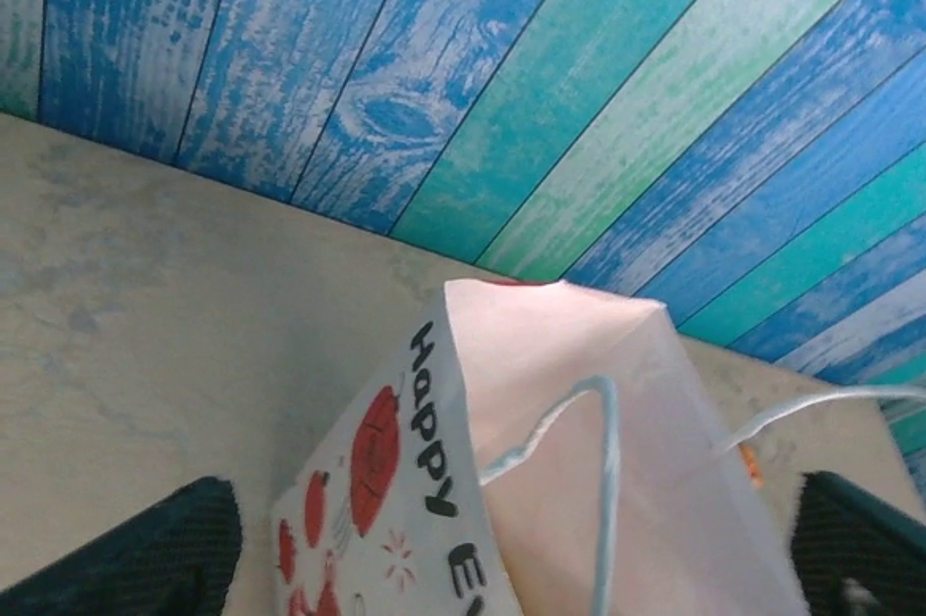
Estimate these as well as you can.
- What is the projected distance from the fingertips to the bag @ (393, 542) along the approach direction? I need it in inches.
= 3.3
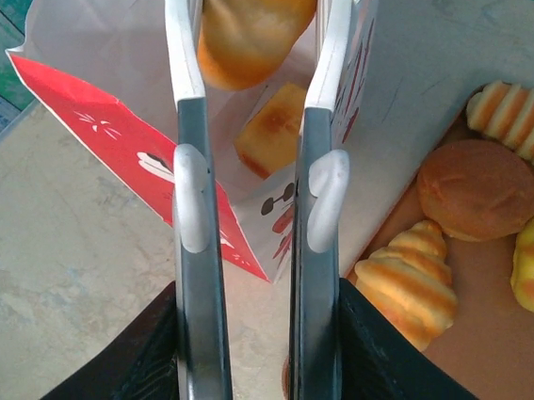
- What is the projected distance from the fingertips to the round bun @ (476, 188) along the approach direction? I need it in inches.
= 7.8
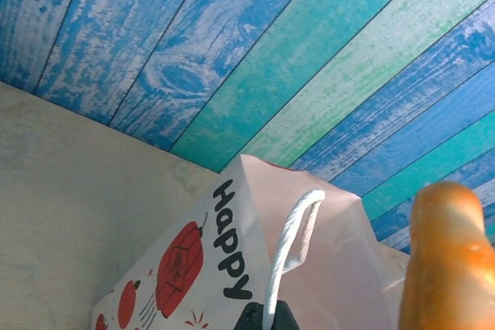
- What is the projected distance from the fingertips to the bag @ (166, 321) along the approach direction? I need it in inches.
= 3.6
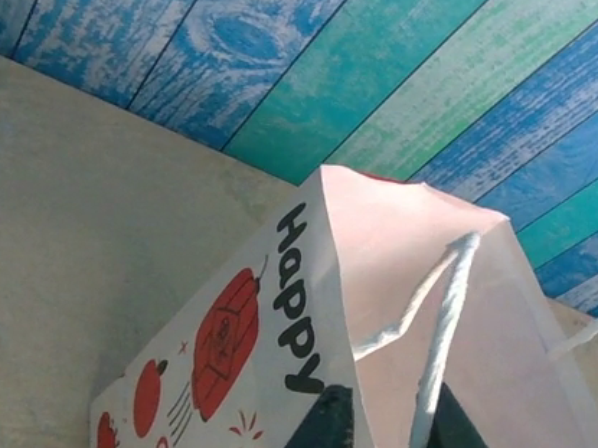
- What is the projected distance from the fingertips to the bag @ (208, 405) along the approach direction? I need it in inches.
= 3.5
